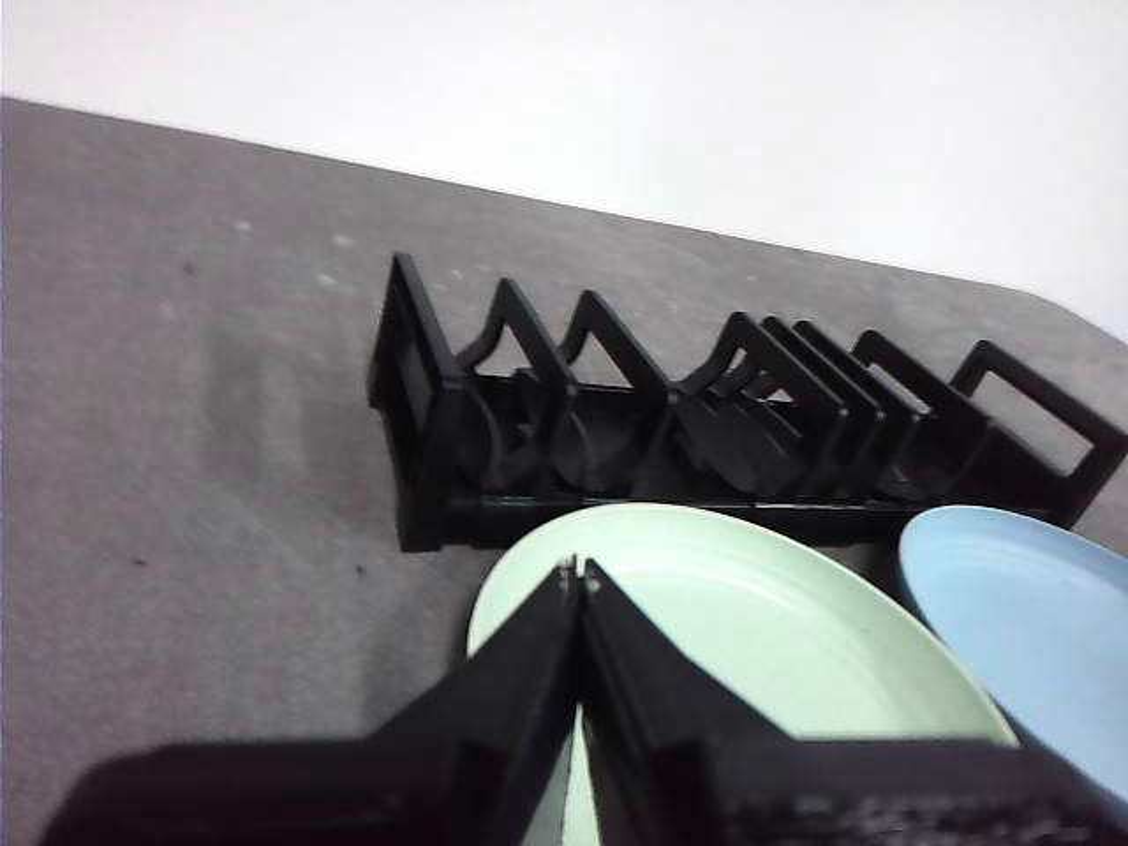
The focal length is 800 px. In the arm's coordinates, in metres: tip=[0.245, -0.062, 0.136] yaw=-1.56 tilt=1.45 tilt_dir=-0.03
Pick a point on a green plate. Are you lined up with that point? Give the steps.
Green plate: at (758, 617)
Going straight down, the gripper lands: below the picture
Gap right in the picture: about 0.119 m
Gap up in the picture: about 0.162 m
Picture right, in the arm's axes = (cos(yaw), sin(yaw)) = (cos(-1.56), sin(-1.56)) = (0.011, -1.000)
Picture up, in the arm's axes = (-sin(yaw), cos(yaw)) = (1.000, 0.011)
Move = gap right * picture right + gap up * picture up = 0.119 * (0.011, -1.000) + 0.162 * (1.000, 0.011) = (0.163, -0.117) m
New position = tip + move = (0.245, -0.062) + (0.163, -0.117) = (0.408, -0.179) m
Distance to move = sqrt(0.163^2 + (-0.117)^2) = 0.201 m
Lined up (within 0.02 m)? 0.201 >= 0.02, so no
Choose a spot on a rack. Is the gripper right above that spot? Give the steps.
Rack: at (705, 425)
Going straight down, the gripper lands: below the picture
Gap right in the picture: about 0.103 m
Gap up in the picture: about 0.285 m
Picture right, in the arm's axes = (cos(yaw), sin(yaw)) = (cos(-1.56), sin(-1.56)) = (0.011, -1.000)
Picture up, in the arm's axes = (-sin(yaw), cos(yaw)) = (1.000, 0.011)
Move = gap right * picture right + gap up * picture up = 0.103 * (0.011, -1.000) + 0.285 * (1.000, 0.011) = (0.286, -0.100) m
New position = tip + move = (0.245, -0.062) + (0.286, -0.100) = (0.531, -0.162) m
Distance to move = sqrt(0.286^2 + (-0.100)^2) = 0.303 m
Lined up (within 0.02 m)? 0.303 >= 0.02, so no
